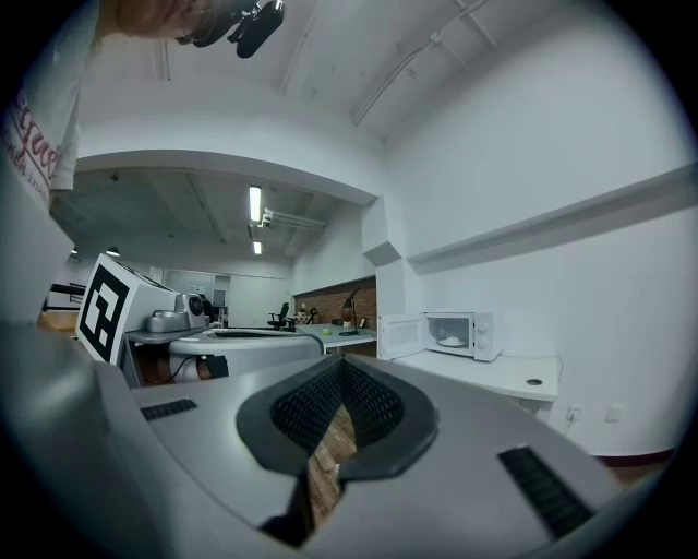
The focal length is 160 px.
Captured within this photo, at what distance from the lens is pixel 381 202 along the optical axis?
1.547 m

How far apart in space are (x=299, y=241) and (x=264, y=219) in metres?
1.976

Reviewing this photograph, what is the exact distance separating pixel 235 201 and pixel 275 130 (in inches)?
121.35

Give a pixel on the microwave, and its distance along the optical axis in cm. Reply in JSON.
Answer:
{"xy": [458, 332], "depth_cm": 85.9}

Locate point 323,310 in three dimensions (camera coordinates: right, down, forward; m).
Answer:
(-0.558, 0.822, 3.644)

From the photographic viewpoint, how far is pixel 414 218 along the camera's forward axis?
4.550 ft

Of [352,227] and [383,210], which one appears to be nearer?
[383,210]

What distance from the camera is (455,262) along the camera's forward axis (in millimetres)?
1180

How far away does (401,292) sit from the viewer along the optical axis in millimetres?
1421

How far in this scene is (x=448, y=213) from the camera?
108.8 cm

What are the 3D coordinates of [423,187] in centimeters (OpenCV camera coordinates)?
(68.0, -78.2, 130.4)

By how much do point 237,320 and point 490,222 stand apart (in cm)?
672.5

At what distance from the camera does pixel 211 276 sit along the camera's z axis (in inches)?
198.46

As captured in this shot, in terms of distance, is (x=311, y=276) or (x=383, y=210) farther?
(x=311, y=276)

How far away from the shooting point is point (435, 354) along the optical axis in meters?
0.882

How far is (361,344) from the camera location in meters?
2.081

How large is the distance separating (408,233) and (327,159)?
102.2 cm

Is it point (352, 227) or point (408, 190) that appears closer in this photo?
point (408, 190)
